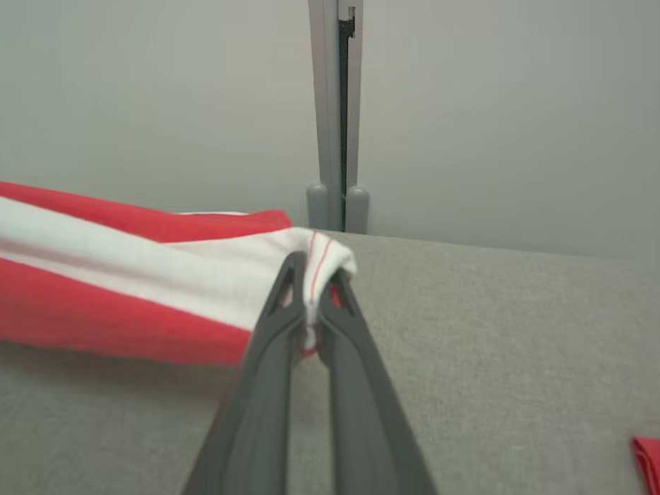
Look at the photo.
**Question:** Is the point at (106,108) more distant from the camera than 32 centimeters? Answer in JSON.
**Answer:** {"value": true}

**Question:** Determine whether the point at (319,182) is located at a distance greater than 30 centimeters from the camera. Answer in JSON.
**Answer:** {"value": true}

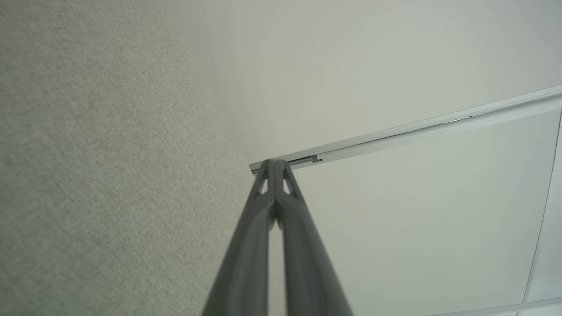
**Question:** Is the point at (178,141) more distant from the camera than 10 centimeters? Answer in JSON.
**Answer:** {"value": true}

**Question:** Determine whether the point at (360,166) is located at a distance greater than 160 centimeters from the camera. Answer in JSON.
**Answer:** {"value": false}

